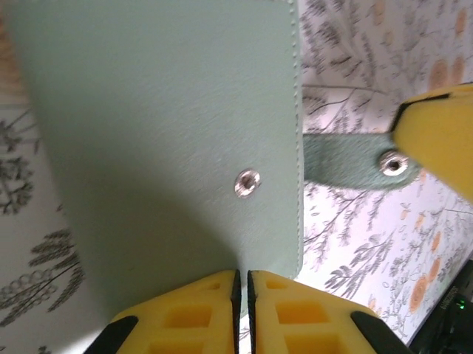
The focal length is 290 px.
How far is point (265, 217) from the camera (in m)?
0.095
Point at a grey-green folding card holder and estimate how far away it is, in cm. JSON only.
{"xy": [161, 99], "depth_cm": 6.8}
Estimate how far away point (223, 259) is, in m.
0.090
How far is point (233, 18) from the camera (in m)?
0.074
